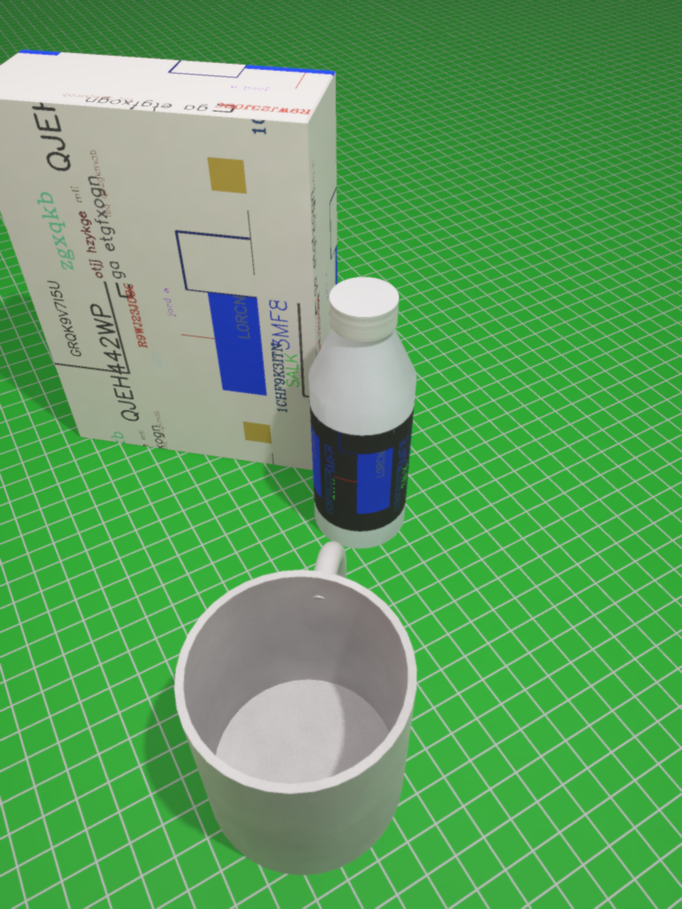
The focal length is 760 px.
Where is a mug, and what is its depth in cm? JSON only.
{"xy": [299, 715], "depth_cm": 34.4}
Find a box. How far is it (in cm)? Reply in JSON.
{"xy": [176, 243], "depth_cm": 35.8}
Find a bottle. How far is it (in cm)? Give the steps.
Position in the image: (361, 416)
Endpoints: (310, 412), (413, 412)
Apparent size = 413 - 310 = 103 px
True size ≈ 4.9 cm
Depth = focal length · true size / apparent size = 760 · 4.9 / 103 = 36.2 cm
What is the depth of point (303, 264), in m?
0.35
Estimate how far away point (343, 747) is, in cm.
33.4
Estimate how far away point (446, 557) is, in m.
0.41
